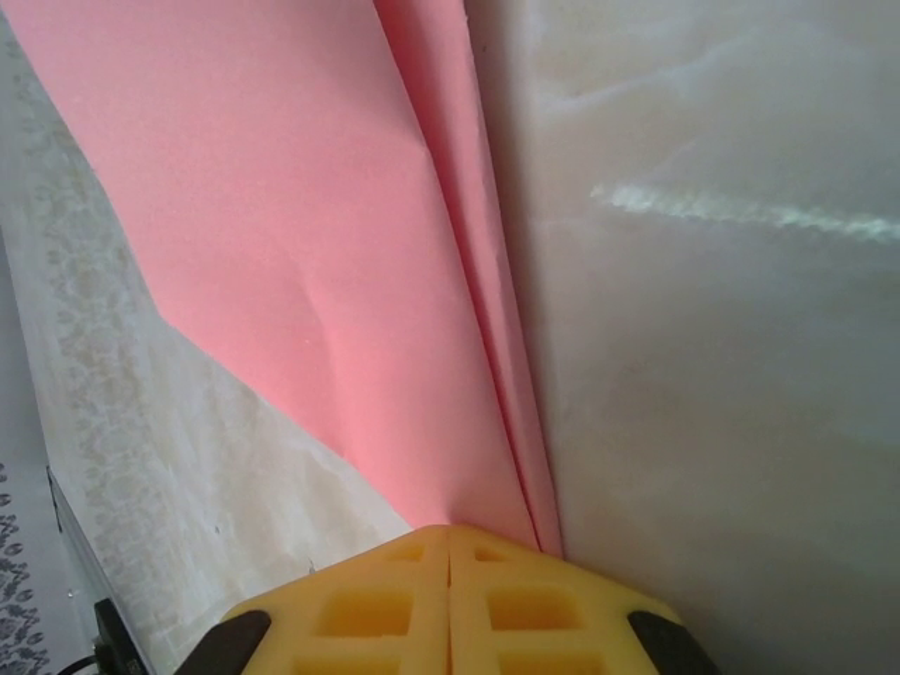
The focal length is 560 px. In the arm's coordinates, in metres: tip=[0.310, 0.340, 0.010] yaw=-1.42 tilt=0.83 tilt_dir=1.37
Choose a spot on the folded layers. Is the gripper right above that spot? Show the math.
Folded layers: at (352, 281)
Where the gripper would land: (466, 545)
Offset right in the image ≈ -0.014 m
Offset up in the image ≈ 0.045 m
Image right, in the arm's axes = (cos(yaw), sin(yaw)) = (cos(-1.42), sin(-1.42)) = (0.150, -0.989)
Image up, in the arm's axes = (-sin(yaw), cos(yaw)) = (0.989, 0.150)
Move = offset right · image right + offset up · image up = -0.014 · (0.150, -0.989) + 0.045 · (0.989, 0.150) = (0.042, 0.021) m
Goal = tip + move = (0.310, 0.340) + (0.042, 0.021) = (0.352, 0.361) m
Length of the move = √(0.042² + 0.021²) = 0.047 m
Lined up (within 0.02 m)? 0.047 ≥ 0.02, so no
